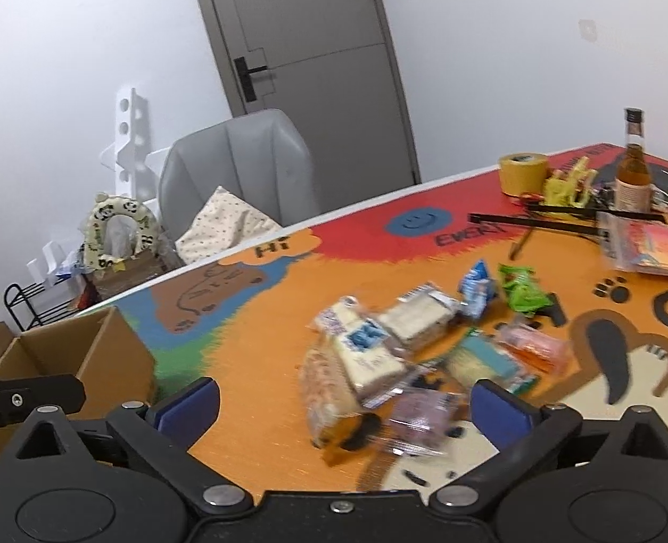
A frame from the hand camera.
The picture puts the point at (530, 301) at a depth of 326 mm.
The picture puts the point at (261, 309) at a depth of 462 mm.
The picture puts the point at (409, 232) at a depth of 536 mm.
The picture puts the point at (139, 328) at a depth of 500 mm.
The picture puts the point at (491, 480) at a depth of 59 mm.
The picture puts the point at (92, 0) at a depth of 1379 mm.
